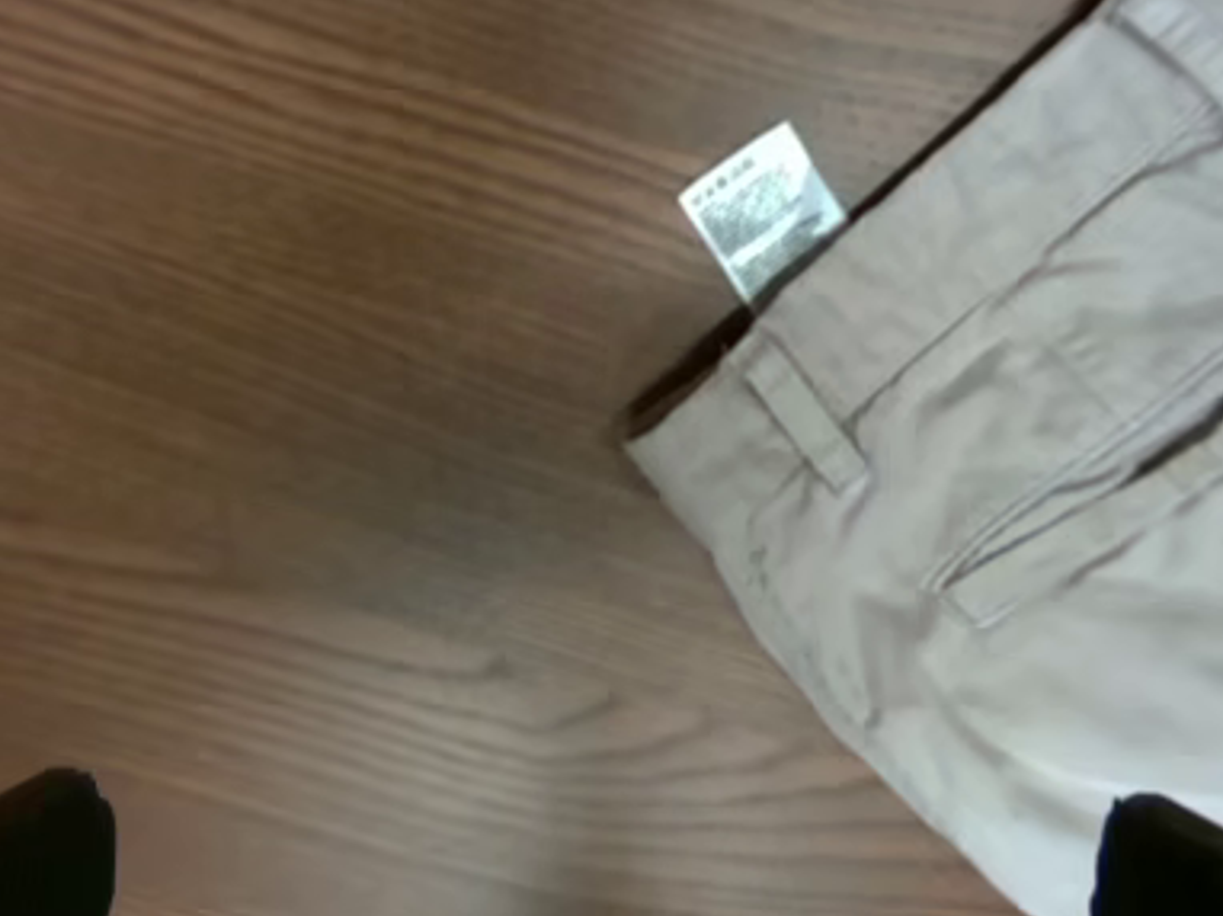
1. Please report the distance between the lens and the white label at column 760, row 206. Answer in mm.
292 mm
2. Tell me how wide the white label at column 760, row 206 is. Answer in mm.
36 mm
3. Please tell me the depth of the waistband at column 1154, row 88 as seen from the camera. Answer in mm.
279 mm
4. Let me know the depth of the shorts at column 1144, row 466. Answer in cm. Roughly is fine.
31 cm
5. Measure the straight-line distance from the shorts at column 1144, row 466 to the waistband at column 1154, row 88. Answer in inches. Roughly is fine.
4 in
